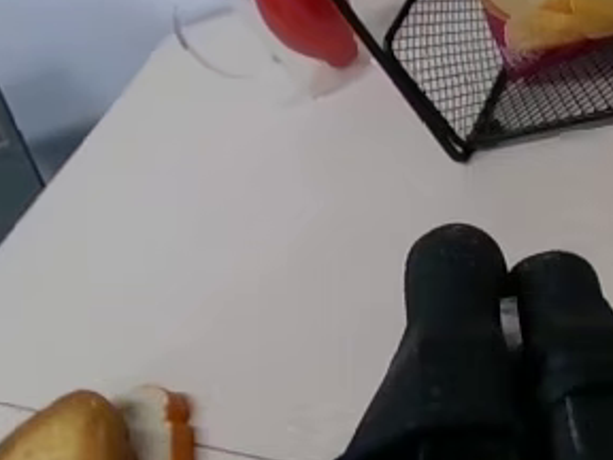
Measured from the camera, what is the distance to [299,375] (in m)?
0.348

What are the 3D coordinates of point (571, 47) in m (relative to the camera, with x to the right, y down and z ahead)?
(0.107, -0.074, 0.327)

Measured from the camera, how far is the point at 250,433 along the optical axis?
1.131ft

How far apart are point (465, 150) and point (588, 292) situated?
0.286 metres

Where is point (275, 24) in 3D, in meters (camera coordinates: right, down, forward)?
(-0.017, -0.119, 0.491)

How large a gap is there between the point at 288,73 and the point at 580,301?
17.90 inches

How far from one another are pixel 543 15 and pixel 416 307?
256 mm

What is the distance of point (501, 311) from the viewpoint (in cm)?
8.7

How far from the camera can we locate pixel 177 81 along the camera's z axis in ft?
2.357

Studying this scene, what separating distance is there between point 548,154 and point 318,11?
198 mm

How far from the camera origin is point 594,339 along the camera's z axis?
0.075m

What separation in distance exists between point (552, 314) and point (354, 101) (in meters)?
0.409

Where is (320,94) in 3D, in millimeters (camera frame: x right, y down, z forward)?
(10, -84, 522)

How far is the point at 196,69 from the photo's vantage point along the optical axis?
71.0cm

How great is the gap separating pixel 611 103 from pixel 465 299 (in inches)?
10.59

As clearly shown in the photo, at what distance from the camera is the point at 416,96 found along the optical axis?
0.350 metres

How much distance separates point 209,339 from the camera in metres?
0.414

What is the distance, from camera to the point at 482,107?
386mm
